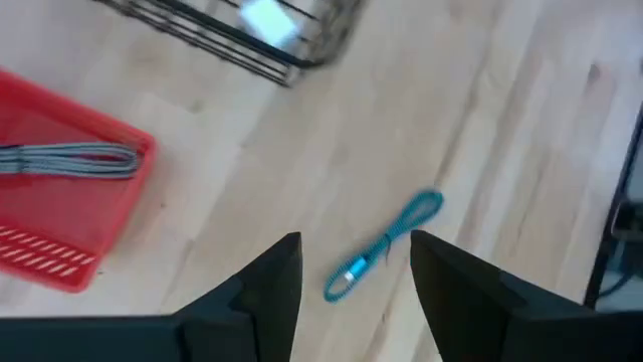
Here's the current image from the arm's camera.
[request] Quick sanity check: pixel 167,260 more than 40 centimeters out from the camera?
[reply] no
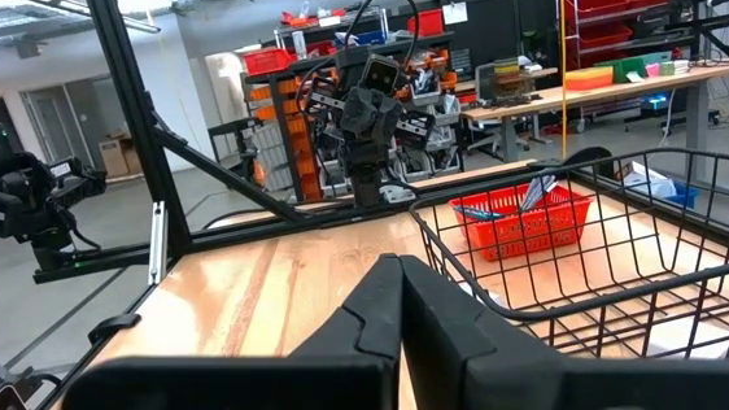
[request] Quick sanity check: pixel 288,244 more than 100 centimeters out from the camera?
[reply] no
